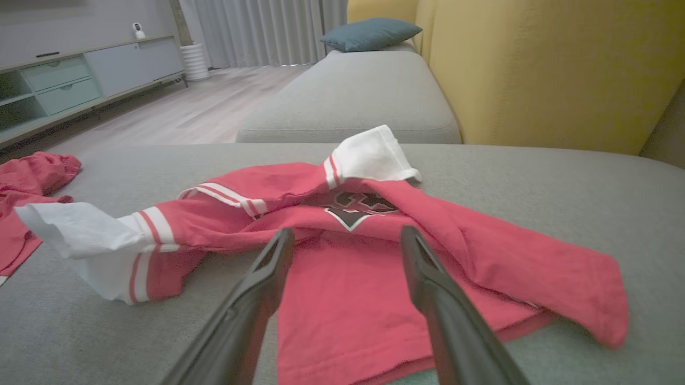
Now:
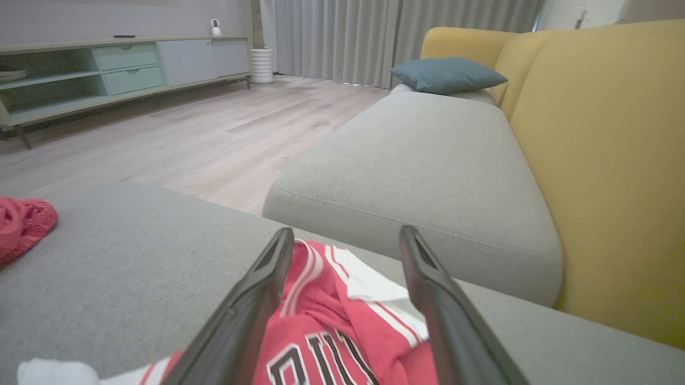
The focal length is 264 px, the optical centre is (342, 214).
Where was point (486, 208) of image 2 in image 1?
[400, 108]
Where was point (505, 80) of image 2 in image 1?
[420, 29]
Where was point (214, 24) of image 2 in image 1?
[136, 28]
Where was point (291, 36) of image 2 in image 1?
[218, 28]
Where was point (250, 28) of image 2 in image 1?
[174, 25]
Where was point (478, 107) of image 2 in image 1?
[399, 54]
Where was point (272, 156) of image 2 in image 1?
[228, 138]
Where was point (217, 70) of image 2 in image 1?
[150, 73]
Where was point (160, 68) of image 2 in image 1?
[93, 80]
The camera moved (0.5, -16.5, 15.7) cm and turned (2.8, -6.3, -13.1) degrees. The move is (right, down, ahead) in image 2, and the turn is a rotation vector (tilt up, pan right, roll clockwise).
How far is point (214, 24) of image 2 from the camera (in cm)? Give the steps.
Match in image 1: (136, 28)
Lens distortion: too large to triangulate
Depth ≈ 253.4 cm
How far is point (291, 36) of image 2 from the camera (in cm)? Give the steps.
Match in image 1: (218, 28)
Lens distortion: small
Without the rotation = (218, 28) rotated by (-2.8, 6.3, 13.1) degrees = (295, 34)
Disparity in x = 295 - 291 = 4 px, too small to triangulate
Depth ≈ 344.8 cm
